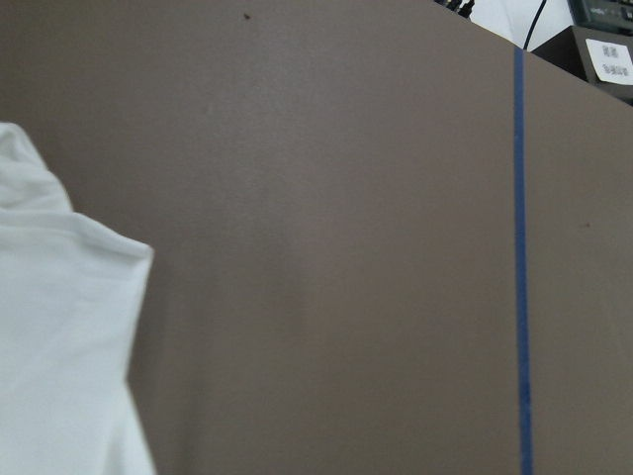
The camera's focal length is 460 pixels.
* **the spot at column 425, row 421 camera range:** 0.26 meters
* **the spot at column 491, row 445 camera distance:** 0.27 meters
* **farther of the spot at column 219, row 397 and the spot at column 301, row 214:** The spot at column 301, row 214
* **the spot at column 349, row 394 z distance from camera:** 0.24 meters
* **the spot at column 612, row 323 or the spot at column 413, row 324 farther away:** The spot at column 612, row 323
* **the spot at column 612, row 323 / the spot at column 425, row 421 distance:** 0.19 meters
